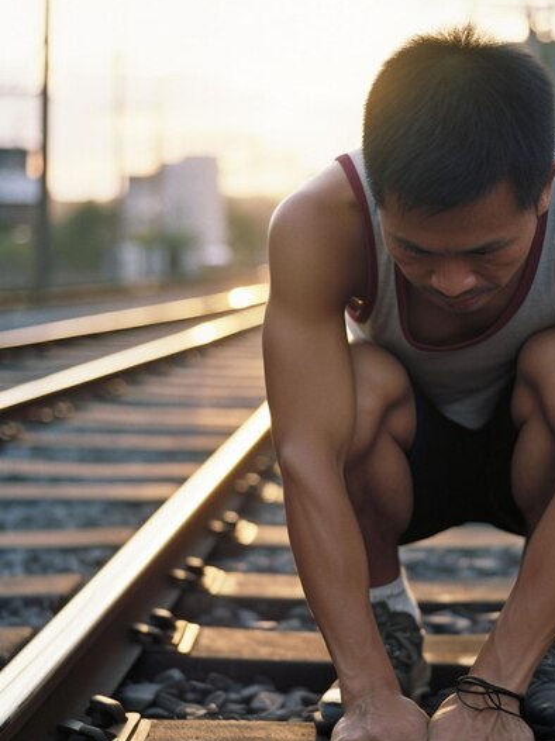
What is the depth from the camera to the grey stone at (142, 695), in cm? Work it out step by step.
Edges: (118, 693), (158, 693)
Physical size parallel to the image plane ≈ 8.3 cm
Size in the image = 158 - 118 = 40 px
Focal length ≈ 1380 px
Depth = focal length · physical size / size in the image = 1380 · 8.3 / 40 = 286.4 cm
